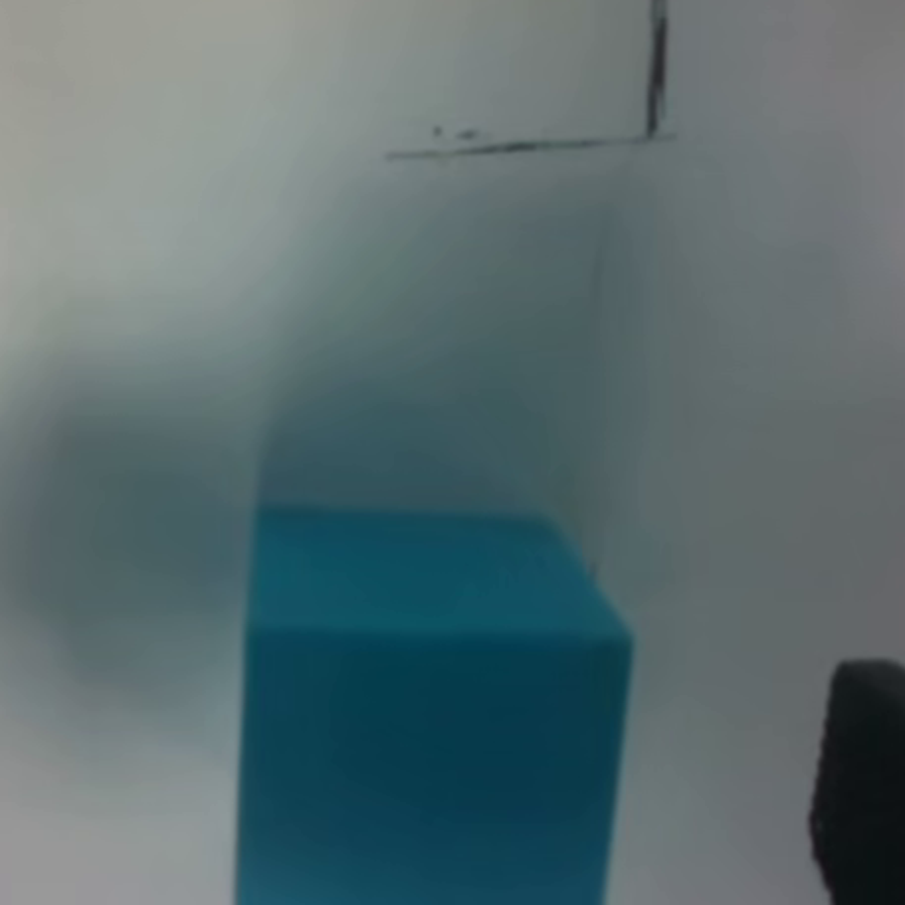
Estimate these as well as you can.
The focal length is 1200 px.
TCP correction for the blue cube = right by 1 cm, then up by 0 cm
